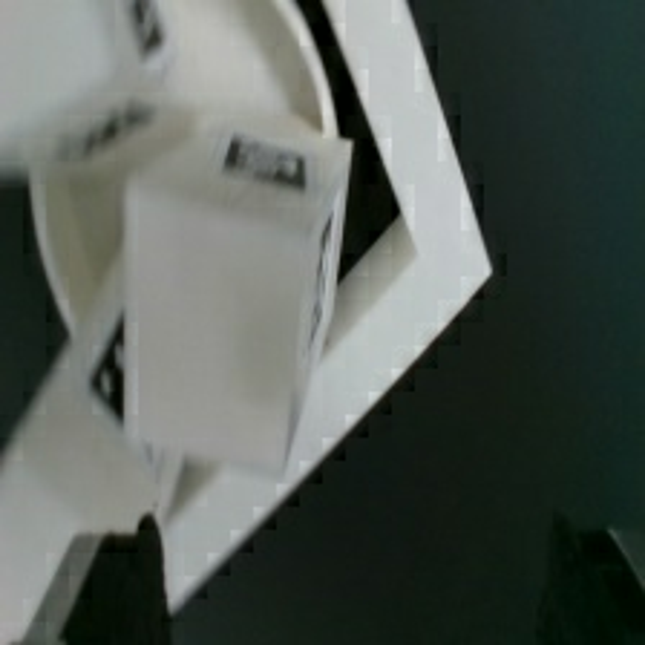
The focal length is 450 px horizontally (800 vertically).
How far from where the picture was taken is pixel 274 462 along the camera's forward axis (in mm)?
104

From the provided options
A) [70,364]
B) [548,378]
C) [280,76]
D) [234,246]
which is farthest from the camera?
[548,378]

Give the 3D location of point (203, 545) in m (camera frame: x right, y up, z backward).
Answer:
(-0.049, -0.051, -0.181)

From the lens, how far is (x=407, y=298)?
0.16 metres

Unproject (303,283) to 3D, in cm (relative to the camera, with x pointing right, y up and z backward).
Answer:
(-0.5, 0.4, -9.4)

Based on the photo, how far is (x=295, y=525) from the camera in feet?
0.71

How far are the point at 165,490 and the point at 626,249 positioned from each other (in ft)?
0.63

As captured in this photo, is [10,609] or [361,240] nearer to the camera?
[10,609]

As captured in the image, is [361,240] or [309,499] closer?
[361,240]

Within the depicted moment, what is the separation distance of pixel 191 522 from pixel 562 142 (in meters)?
0.17

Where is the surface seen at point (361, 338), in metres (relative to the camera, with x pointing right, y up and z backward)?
(0.012, -0.004, -0.164)

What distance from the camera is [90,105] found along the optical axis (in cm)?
9.1

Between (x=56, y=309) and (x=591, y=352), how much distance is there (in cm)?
23.1

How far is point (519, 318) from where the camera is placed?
0.20 m

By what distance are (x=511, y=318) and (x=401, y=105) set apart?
0.09m

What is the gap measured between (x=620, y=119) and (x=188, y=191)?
173 mm

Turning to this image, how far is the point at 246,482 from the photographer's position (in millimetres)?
175

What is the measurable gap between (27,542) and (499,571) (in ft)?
0.68

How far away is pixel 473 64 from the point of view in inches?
6.82

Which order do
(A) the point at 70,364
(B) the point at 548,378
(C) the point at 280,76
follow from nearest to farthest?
(A) the point at 70,364 → (C) the point at 280,76 → (B) the point at 548,378

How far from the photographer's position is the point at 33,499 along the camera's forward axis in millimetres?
103

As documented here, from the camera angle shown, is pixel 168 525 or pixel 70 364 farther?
pixel 168 525

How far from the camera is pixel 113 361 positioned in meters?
0.12
